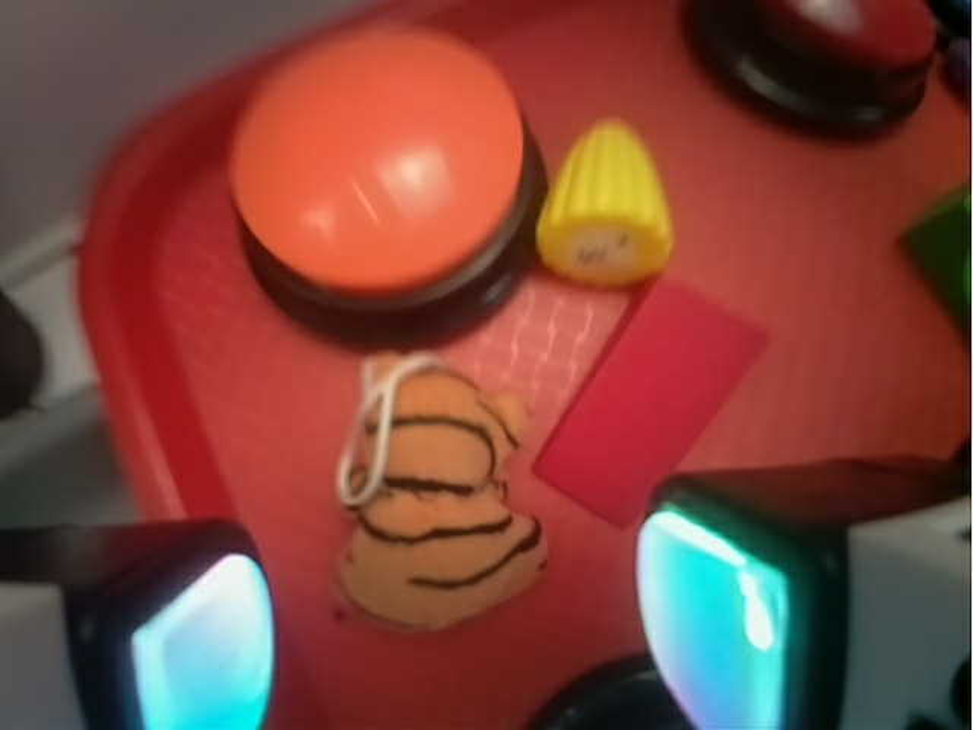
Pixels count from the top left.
So how long's the red wedge block at pixel (656, 399)? Roughly is fine.
Approx. 6 centimeters
Looking at the red wedge block at pixel (656, 399), how wide is it? Roughly is fine.
Approx. 3 centimeters
For my lab report, what is the width of the yellow smiley toy at pixel (605, 204)? Roughly is fine.
Approx. 3 centimeters
what's the real distance the little orange tiger at pixel (443, 508) to the red button at pixel (830, 44)
Roughly is fine.
Approx. 16 centimeters
How far is the red wedge block at pixel (656, 399) to the orange button at pixel (380, 161)? Roughly is fine.
Approx. 9 centimeters
